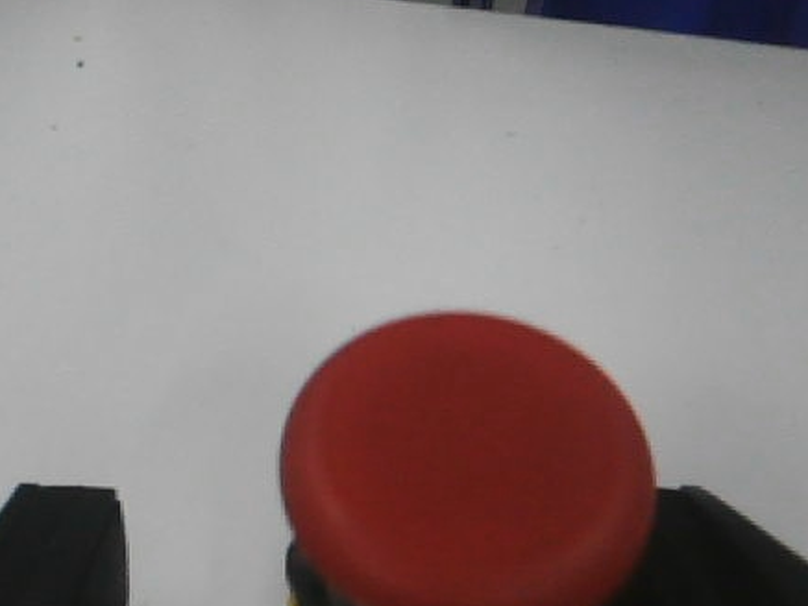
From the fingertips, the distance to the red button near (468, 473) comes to 43 millimetres.
